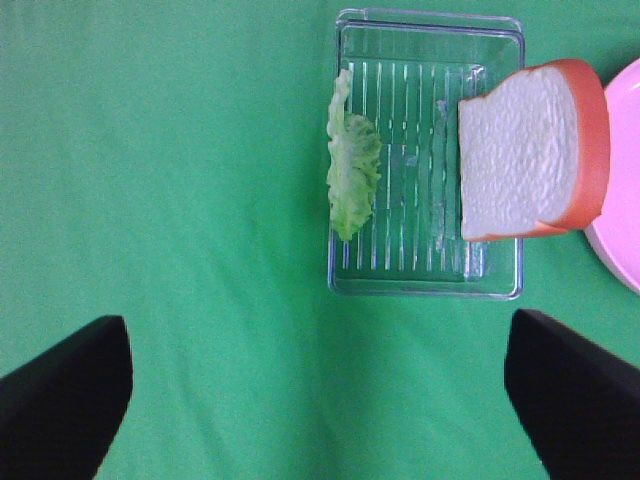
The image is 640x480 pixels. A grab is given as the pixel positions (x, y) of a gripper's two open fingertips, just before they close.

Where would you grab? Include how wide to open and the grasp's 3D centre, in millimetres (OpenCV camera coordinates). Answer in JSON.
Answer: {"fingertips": [[308, 155], [354, 156]], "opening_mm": 32, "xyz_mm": [9, -43, 341]}

